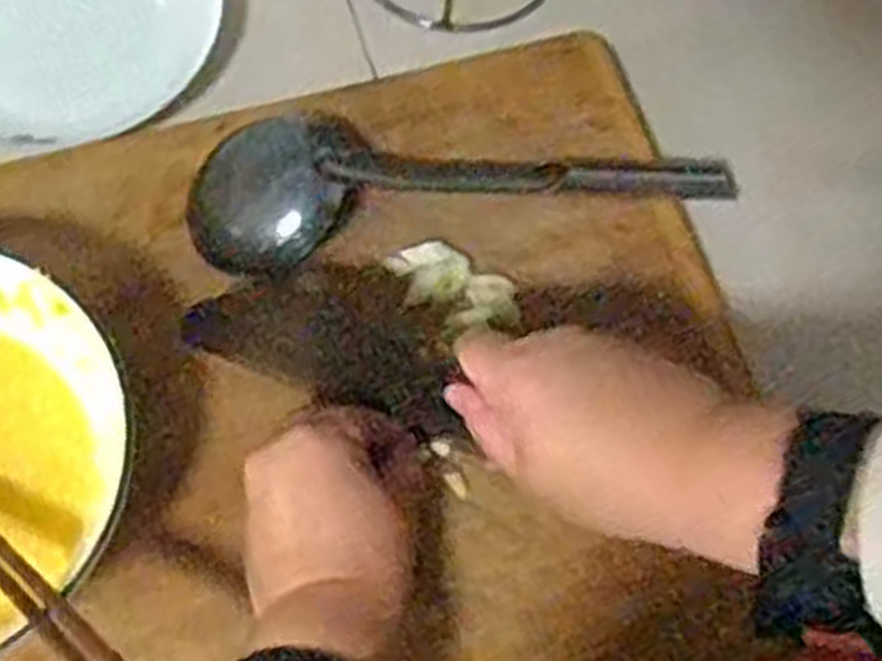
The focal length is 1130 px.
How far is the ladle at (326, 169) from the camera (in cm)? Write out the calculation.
Edges: (195, 248), (725, 162)
Real size ≈ 27.2 cm
Size in pixels = √((725 − 195)² + (248 − 162)²) = 537 px
Depth = focal length × real size / size in pixels = 1130 × 27.2 / 537 = 57.2 cm
